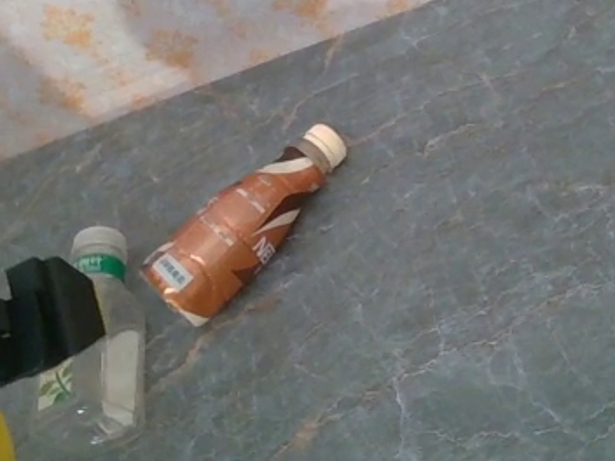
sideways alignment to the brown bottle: 0.075 m left
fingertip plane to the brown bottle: 0.318 m
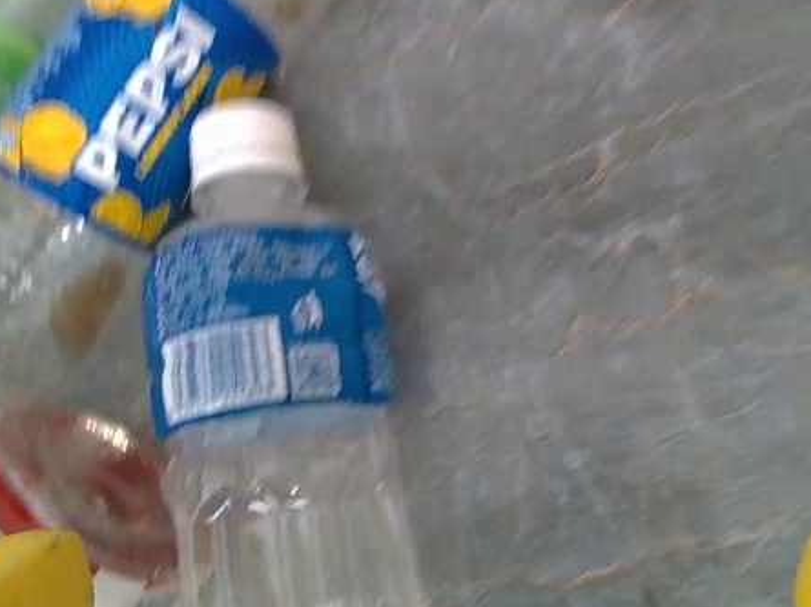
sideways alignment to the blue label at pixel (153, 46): 0.079 m left
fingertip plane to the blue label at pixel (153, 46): 0.138 m
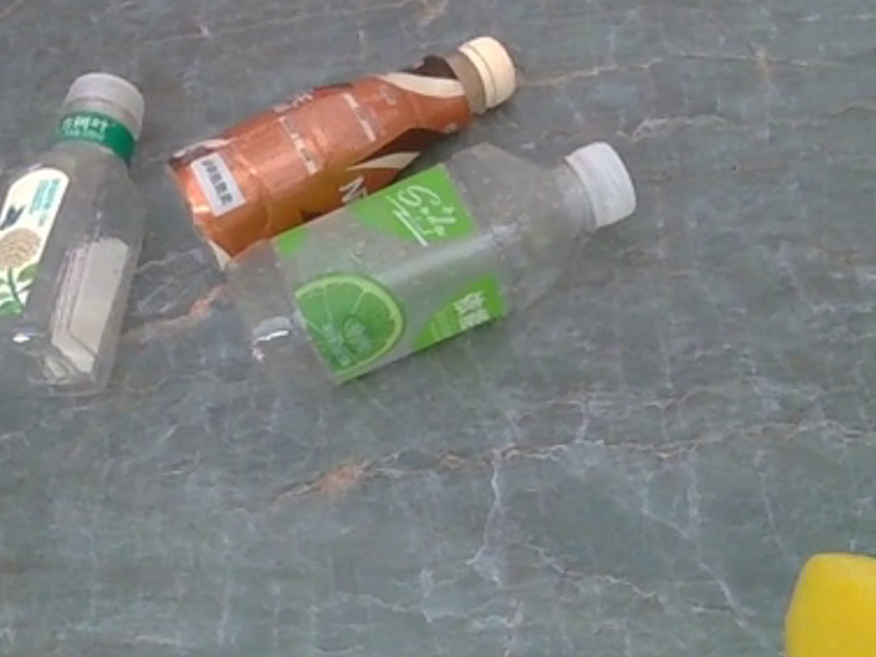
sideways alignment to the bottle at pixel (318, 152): 0.006 m left
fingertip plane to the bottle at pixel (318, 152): 0.301 m
